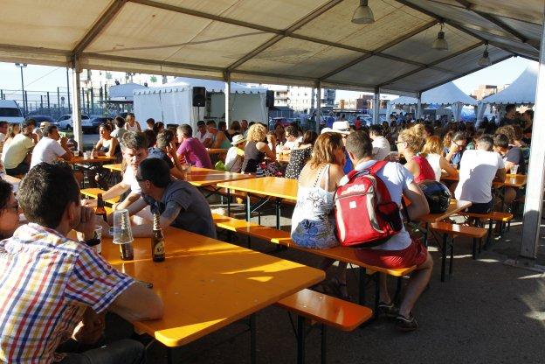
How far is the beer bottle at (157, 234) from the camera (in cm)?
222.7
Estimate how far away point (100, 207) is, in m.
2.908
